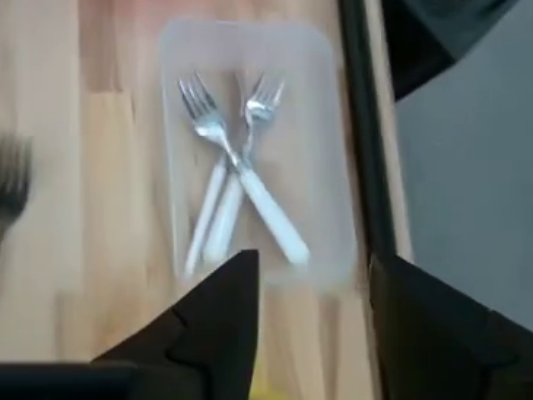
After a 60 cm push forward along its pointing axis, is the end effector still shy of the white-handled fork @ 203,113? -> no
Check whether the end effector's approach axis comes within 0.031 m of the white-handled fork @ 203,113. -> no
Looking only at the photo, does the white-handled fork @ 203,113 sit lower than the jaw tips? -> no
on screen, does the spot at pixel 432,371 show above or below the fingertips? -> below
